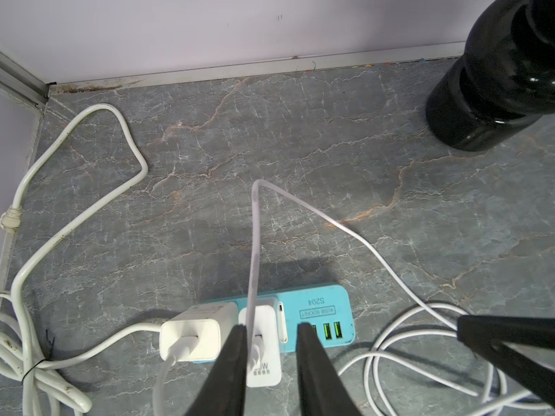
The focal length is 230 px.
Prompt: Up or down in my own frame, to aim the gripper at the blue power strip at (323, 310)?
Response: down

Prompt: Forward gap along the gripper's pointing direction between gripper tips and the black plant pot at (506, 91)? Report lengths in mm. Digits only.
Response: 145

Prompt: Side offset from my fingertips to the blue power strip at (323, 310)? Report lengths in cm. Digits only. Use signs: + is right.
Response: +5.4

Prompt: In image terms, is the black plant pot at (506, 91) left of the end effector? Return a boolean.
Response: False

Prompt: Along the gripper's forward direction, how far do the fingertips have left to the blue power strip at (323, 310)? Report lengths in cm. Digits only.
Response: 9.1

